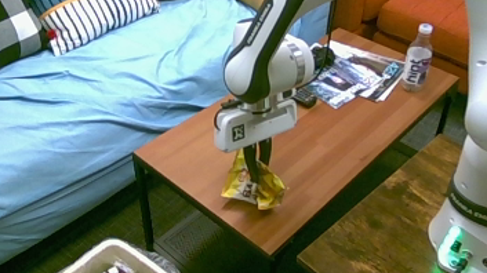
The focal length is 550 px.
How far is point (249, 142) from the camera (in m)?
1.107
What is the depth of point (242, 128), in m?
1.087
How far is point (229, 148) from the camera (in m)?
1.076
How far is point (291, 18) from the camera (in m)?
0.866
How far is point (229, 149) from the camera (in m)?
1.077
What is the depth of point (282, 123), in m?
1.156
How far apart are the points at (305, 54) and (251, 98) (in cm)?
13.6
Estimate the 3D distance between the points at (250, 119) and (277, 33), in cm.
26.8
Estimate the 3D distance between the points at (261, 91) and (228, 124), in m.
0.155
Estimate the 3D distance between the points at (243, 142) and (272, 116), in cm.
8.8
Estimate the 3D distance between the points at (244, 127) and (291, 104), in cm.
12.5
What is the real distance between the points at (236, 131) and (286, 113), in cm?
13.5
